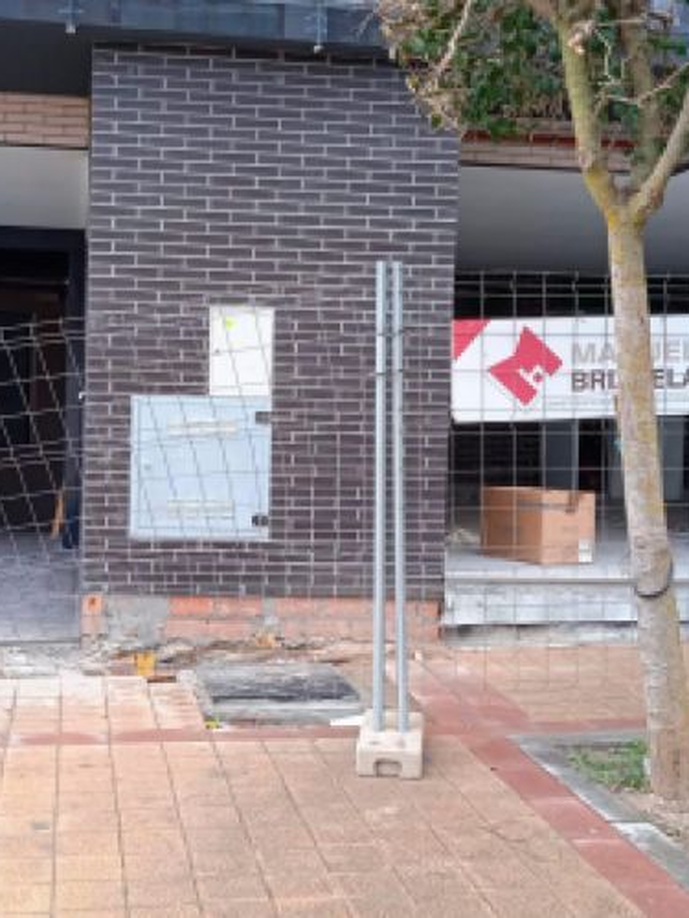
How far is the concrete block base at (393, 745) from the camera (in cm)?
536.3
